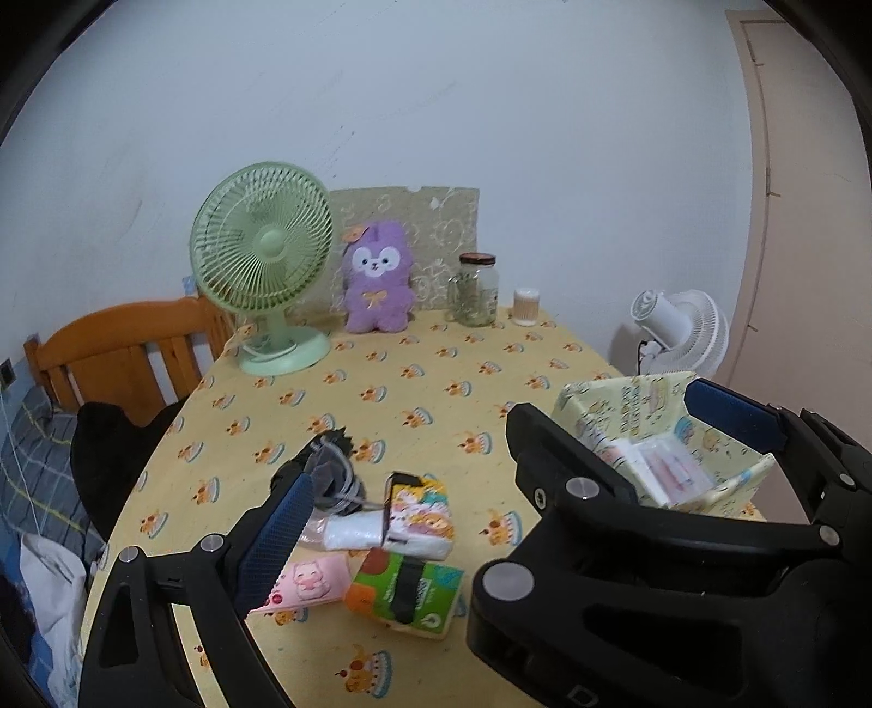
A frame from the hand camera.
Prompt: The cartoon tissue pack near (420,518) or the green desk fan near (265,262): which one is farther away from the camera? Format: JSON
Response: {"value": "green desk fan"}

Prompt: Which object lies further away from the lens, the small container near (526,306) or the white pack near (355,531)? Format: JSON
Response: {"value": "small container"}

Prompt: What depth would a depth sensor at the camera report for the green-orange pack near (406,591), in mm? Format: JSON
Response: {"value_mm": 194}

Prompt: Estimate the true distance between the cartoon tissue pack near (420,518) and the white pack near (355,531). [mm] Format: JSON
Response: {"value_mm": 58}

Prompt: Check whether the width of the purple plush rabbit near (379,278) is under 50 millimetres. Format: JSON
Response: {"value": false}

